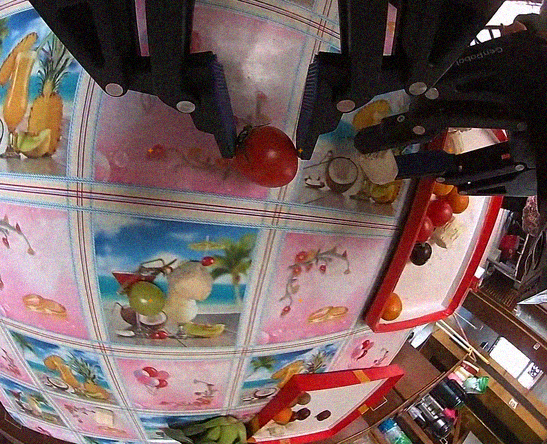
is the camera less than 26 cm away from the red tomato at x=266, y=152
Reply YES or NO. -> YES
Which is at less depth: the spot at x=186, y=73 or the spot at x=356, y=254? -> the spot at x=186, y=73
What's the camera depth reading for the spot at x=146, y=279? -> approximately 16.4 cm
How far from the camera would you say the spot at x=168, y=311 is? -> approximately 18.0 cm
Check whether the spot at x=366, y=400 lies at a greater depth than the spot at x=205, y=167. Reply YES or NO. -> YES
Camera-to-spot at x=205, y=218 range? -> approximately 16.4 cm
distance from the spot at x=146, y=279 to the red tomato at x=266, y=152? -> approximately 13.2 cm
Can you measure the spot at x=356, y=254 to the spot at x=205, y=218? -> approximately 14.9 cm
